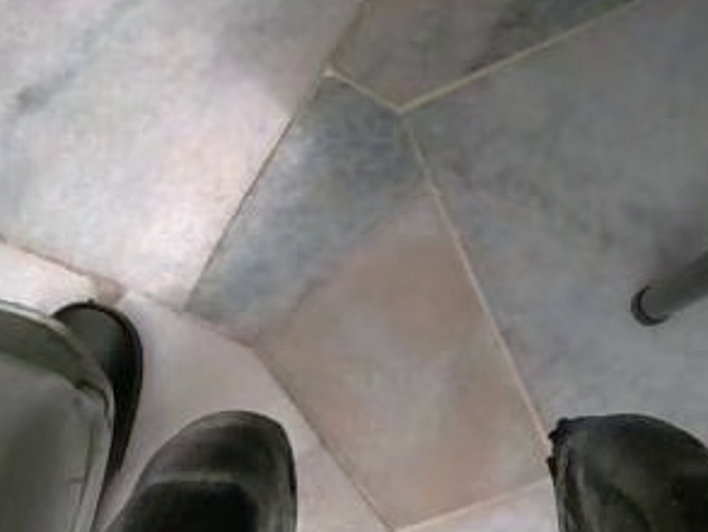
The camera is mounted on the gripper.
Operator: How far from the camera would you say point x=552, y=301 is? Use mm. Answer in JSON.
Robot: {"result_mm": 651}
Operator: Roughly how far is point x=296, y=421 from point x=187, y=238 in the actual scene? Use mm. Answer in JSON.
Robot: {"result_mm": 137}
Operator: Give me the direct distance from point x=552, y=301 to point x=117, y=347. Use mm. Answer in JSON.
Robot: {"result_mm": 284}
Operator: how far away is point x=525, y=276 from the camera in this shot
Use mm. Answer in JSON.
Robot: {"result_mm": 649}
